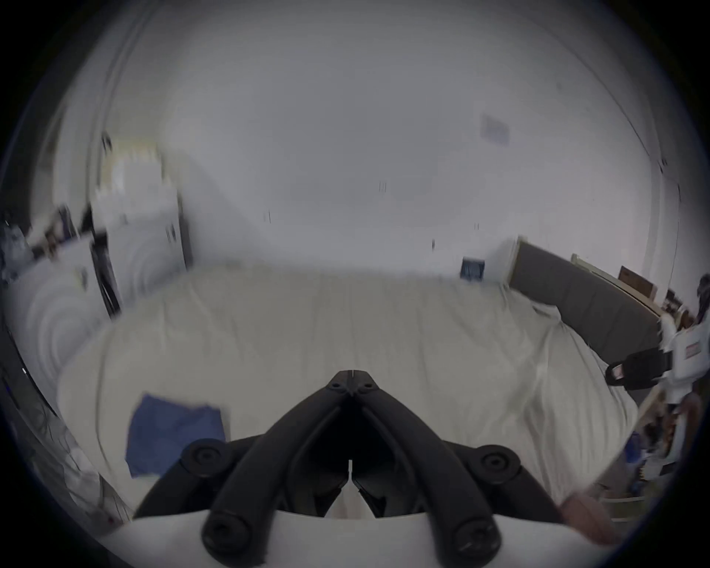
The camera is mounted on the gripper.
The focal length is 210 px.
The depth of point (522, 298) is 90 cm.
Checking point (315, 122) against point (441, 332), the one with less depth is point (441, 332).
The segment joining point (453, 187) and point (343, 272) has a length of 80 cm.
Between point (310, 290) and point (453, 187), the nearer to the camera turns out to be point (310, 290).
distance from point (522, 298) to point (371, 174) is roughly 106 cm
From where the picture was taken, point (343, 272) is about 111 cm away.
